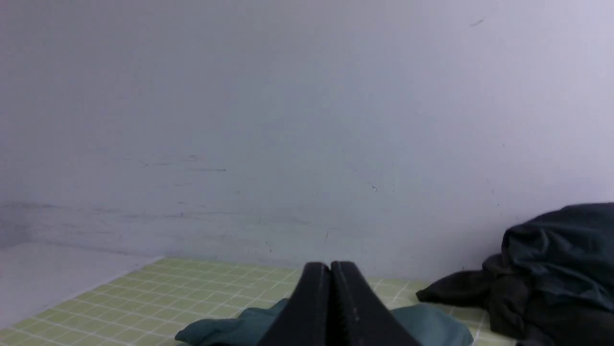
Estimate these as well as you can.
**Question:** Does the camera see the spot at [136, 238] at a greater distance than the spot at [167, 65]?
**Answer:** Yes

**Question:** Need depth of the spot at [170, 326] from the camera. Use a full sentence.
**Answer:** In this image, the depth of the spot at [170, 326] is roughly 73.7 cm.

**Question:** I want to know how far the spot at [206, 82] is from the camera. Use a full sentence.
**Answer:** Along the camera's viewing axis, the spot at [206, 82] is 91.3 cm out.

**Question:** Looking at this photo, what's the depth of the spot at [79, 237]? Use a full sentence.
**Answer:** Measured from the camera, the spot at [79, 237] is 118.3 cm away.

**Question:** Who is nearer to the camera, the spot at [370, 174] or the spot at [559, 313]? Use a full sentence.
**Answer:** The spot at [370, 174] and the spot at [559, 313] differ in depth, and the closer of them is the spot at [559, 313].

